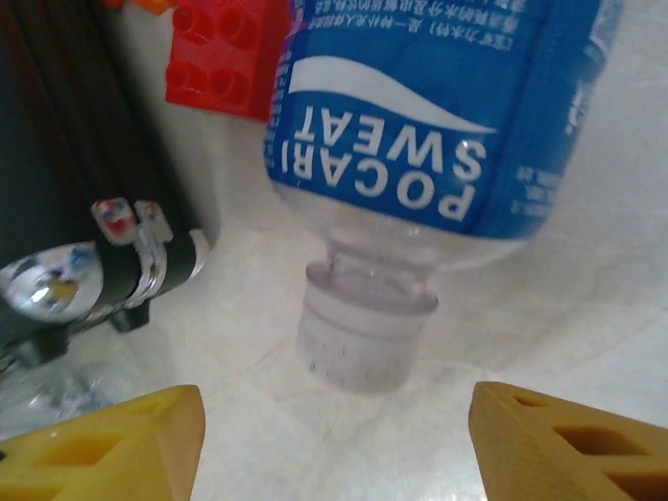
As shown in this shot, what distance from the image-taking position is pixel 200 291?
15.8cm

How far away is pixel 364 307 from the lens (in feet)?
0.286

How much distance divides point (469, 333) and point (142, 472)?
0.094 meters

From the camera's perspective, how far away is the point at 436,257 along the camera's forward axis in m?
0.075

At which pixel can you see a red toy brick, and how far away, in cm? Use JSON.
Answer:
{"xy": [224, 52], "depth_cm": 12.1}

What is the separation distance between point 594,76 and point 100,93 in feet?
0.427

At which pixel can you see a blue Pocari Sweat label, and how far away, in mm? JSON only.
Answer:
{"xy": [418, 137], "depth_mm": 63}

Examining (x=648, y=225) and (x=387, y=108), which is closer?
(x=387, y=108)

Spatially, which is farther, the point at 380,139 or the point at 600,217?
the point at 600,217

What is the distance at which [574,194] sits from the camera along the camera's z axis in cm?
11.0

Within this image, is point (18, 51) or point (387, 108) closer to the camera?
point (387, 108)

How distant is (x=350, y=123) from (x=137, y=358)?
153 mm

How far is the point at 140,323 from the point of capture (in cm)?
14.6

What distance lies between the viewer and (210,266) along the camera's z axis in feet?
0.508

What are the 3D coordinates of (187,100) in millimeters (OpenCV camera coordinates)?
(-44, -47, 126)

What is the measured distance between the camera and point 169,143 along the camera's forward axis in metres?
0.152

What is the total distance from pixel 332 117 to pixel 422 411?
0.104 m

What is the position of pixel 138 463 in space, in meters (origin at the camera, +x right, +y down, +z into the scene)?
(-0.030, 0.034, 0.065)

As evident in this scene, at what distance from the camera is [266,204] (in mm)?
143
